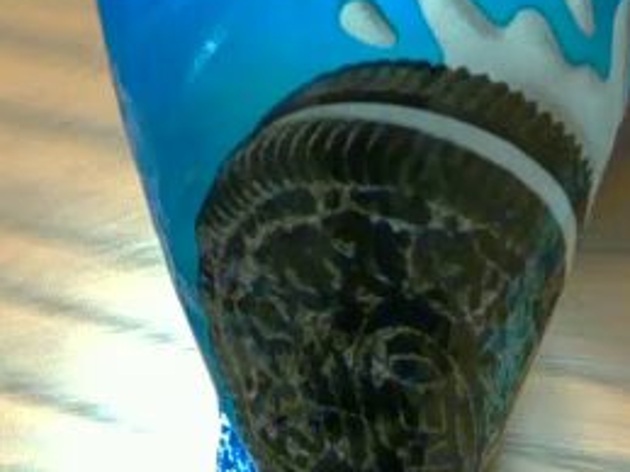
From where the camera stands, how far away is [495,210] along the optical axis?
2.62 inches

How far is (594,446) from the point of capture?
0.399 feet

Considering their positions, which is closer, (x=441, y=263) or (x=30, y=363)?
(x=441, y=263)

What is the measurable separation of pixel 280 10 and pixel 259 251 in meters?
0.022

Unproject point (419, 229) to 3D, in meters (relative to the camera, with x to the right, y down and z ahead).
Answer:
(0.009, -0.001, 0.064)

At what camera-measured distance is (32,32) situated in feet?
0.390

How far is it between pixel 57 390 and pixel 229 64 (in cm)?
8.2

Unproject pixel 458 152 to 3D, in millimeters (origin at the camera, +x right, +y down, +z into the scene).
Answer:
(12, -7, 66)

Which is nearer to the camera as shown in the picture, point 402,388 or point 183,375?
point 402,388

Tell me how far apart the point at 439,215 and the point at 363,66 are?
16 millimetres

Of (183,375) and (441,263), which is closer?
(441,263)

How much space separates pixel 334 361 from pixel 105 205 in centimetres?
7.0

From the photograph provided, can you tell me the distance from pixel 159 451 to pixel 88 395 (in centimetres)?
1.5

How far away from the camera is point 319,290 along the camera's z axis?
0.066 m

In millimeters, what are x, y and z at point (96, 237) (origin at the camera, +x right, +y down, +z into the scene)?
(-35, 0, 127)

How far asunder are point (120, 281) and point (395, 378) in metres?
0.073

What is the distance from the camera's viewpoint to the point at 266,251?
0.068 meters

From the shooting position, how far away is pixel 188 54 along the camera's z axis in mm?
76

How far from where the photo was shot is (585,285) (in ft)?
0.378

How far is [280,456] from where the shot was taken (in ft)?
0.225

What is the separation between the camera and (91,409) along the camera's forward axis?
0.135 meters
